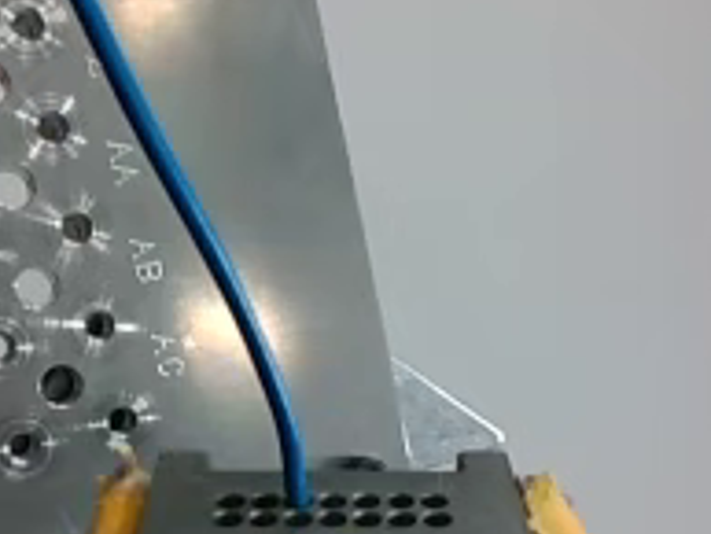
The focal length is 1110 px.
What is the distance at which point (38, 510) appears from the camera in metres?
0.214

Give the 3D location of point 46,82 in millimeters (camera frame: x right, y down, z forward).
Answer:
(-61, -36, 220)

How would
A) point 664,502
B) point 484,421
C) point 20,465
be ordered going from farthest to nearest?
point 664,502 > point 484,421 > point 20,465

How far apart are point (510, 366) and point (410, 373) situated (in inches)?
2.07

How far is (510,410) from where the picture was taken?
1.008ft

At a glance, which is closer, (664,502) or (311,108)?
(311,108)

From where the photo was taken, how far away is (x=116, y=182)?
8.83 inches

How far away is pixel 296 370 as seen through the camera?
0.238 m

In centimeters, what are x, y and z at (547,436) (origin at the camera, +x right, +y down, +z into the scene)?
(5.4, 4.8, 31.2)

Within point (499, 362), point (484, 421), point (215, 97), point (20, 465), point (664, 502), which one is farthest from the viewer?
point (664, 502)

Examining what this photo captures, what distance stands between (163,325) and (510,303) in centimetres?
11.8

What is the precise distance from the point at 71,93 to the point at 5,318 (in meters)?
0.046

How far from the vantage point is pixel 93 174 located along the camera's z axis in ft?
0.730

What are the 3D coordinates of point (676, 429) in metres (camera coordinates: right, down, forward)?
(0.095, 0.048, 0.332)

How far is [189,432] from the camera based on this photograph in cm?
22.8

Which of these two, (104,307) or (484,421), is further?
(484,421)

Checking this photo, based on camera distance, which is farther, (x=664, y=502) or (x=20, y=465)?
(x=664, y=502)

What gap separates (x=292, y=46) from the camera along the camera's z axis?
0.793 feet

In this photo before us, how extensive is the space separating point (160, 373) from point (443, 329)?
0.099 metres

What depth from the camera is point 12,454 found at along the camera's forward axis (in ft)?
0.699

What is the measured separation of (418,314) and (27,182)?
0.119m

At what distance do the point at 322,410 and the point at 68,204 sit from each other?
0.069 m

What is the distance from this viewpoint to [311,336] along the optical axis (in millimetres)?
240
